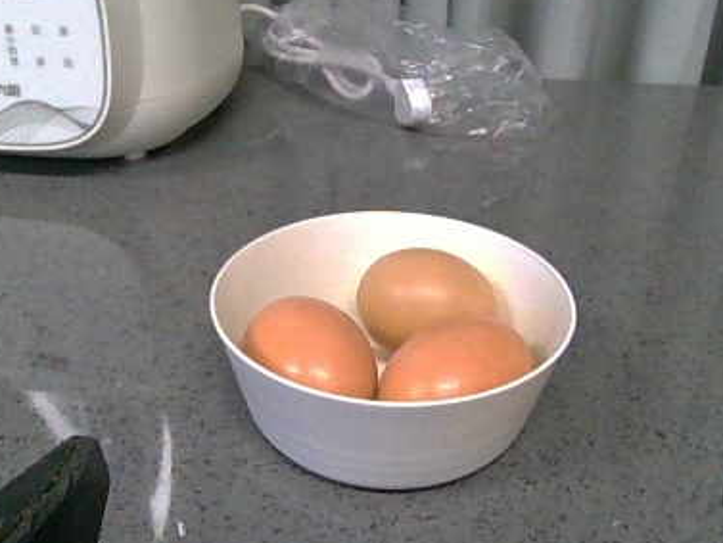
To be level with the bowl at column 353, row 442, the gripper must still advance 9.0cm.
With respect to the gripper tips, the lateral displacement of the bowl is 0.5cm to the left.
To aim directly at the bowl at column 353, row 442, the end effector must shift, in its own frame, down.
